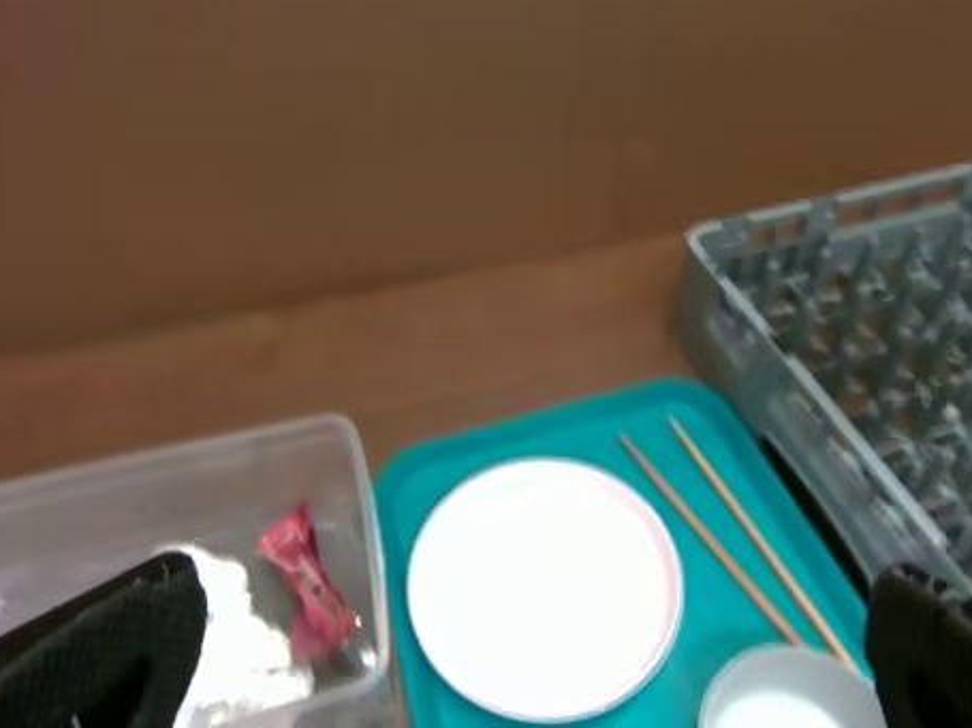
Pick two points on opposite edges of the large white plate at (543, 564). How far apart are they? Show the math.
True span ≈ 18.4 cm
Opposite edges: (409, 590), (682, 590)
Span in the image = 682 − 409 = 273 px
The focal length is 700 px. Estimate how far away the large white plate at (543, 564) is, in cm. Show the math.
Depth = focal length × true span / span in the image = 700 × 18.4 / 273 = 47.2 cm
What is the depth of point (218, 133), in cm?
55.8
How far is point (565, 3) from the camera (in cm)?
56.2
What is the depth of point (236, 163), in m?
0.579
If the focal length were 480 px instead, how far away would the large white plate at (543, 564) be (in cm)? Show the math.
Depth = focal length × true span / span in the image = 480 × 18.4 / 273 = 32.4 cm
